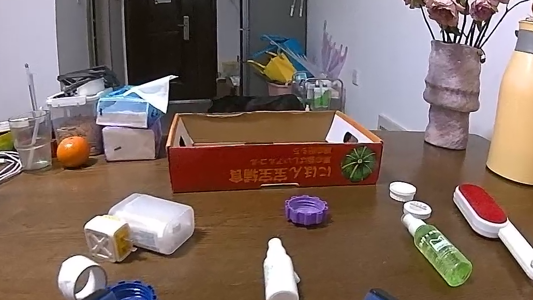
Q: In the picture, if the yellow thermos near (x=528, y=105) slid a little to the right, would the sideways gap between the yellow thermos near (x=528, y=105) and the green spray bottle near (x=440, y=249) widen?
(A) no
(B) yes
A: B
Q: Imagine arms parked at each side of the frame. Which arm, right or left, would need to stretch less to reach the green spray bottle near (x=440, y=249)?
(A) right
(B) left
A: A
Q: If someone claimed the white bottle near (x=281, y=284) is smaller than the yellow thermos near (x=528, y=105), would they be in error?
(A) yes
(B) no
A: B
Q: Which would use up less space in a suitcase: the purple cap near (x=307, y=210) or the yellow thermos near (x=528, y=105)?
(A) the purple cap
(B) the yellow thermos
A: A
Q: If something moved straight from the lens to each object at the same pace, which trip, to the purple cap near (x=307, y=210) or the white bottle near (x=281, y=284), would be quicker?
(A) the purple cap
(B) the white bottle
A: B
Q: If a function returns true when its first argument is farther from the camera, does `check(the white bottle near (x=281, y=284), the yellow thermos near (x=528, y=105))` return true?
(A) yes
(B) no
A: B
